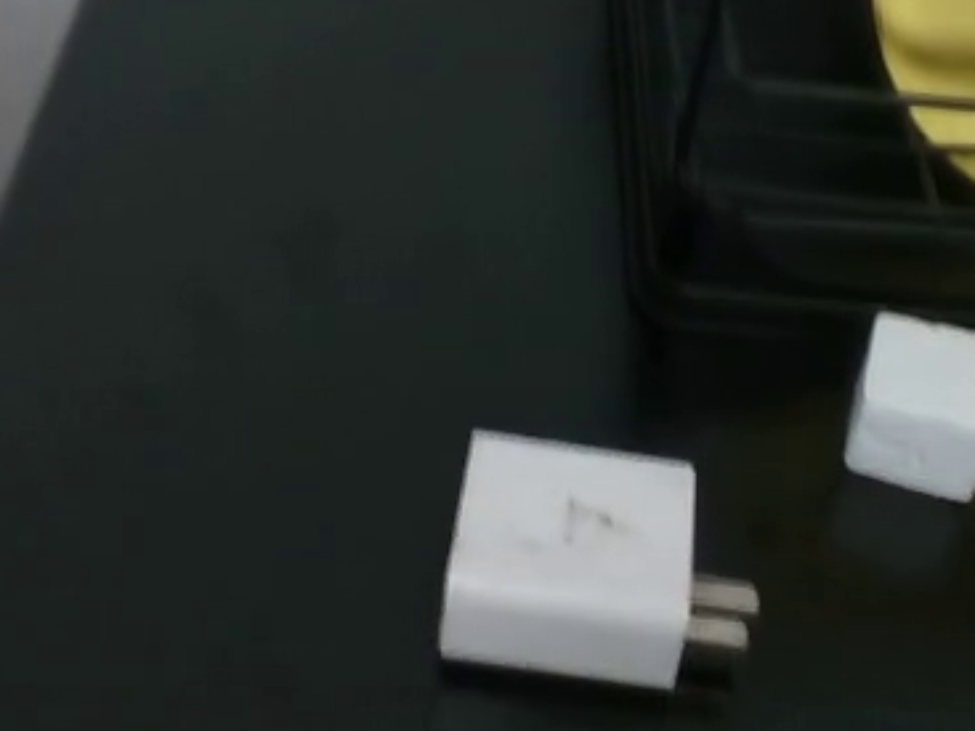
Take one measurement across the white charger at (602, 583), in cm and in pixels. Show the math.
Physical size: about 5.2 cm
Opposite edges: (589, 678), (621, 454)
Size in the image = sqrt((621 - 589)^2 + (678 - 454)^2) = 226 px
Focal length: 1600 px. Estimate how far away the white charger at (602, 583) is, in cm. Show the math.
Distance from the camera = focal length * physical size / size in the image = 1600 * 5.2 / 226 = 36.8 cm
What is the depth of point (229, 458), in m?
0.402
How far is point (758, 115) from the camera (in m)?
0.535
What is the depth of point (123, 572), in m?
0.371
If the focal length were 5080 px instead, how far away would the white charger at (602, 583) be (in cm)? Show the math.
Distance from the camera = focal length * physical size / size in the image = 5080 * 5.2 / 226 = 116.9 cm
